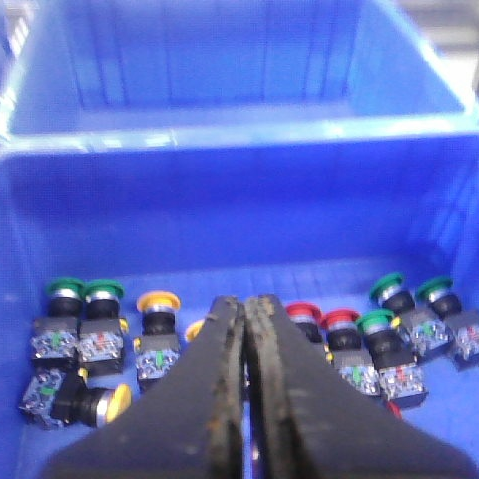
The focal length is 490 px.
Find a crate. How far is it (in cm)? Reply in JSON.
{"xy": [104, 65], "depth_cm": 65.8}
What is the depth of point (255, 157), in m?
0.402
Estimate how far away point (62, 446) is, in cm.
37.1
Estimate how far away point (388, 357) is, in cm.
40.9
